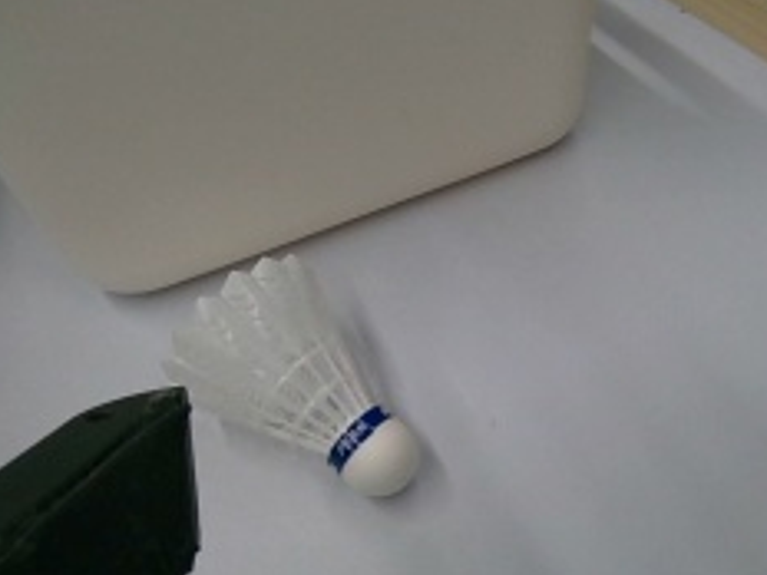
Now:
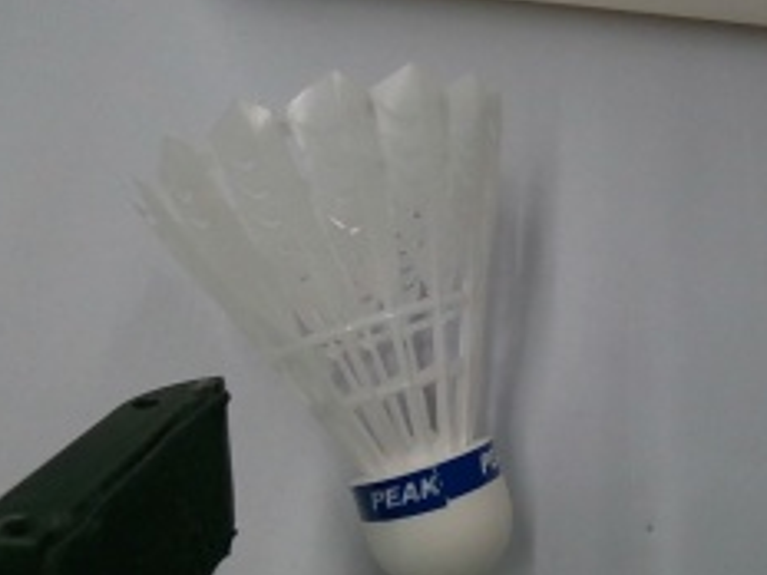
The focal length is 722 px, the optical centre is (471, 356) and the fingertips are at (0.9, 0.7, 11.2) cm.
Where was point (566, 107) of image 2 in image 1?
[355, 277]
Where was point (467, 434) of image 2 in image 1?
[368, 403]
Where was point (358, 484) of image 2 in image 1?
[328, 452]
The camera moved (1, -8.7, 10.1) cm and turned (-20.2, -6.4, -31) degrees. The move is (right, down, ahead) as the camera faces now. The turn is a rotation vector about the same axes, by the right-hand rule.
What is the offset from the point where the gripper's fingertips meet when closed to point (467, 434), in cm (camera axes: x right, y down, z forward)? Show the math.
Match in image 1: (368, 403)
Lens distortion: small
With the camera's turn undone = (368, 403) rotated by (20.2, 6.4, 31) degrees = (503, 114)
Disparity in y = 114 - 434 = -320 px
Pixels from centre = 114 - 356 = -242 px
Depth = (focal length × move down - pixels from centre × move ahead) / disparity = (722 × (-8.7) - (-242) × 10.1) / (-320) = (-6281.4 - (-2444.2)) / (-320) = -3837.2 / (-320) = 12.0 cm
Right of the camera = (x - centre x) × depth / focal length = (467 - 471) × 12.0 / 722 = -0.1 cm
Down from the camera = (y - centre y) × depth / focal length = (434 - 356) × 12.0 / 722 = 1.3 cm
Offset = (right, down, depth) - fingertips = (-0.1, 1.3, 12.0) - (0.9, 0.7, 11.2) = (-1.0, 0.6, 0.8) cm
Between the fingers? maybe
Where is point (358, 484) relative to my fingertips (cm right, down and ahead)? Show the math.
Match in image 1: (328, 452)
Lens distortion: small
With the camera's turn undone = (328, 452) rotated by (20.2, 6.4, 31) degrees = (444, 139)
Disparity in y = 139 - 484 = -345 px
Pixels from centre = 139 - 356 = -217 px
Depth = (focal length × move down - pixels from centre × move ahead) / disparity = (722 × (-8.7) - (-217) × 10.1) / (-345) = (-6281.4 - (-2191.7)) / (-345) = -4089.7 / (-345) = 11.9 cm
Right of the camera = (x - centre x) × depth / focal length = (358 - 471) × 11.9 / 722 = -1.9 cm
Down from the camera = (y - centre y) × depth / focal length = (484 - 356) × 11.9 / 722 = 2.1 cm
Offset = (right, down, depth) - fingertips = (-1.9, 2.1, 11.9) - (0.9, 0.7, 11.2) = (-2.8, 1.4, 0.7) cm
Between the fingers? maybe
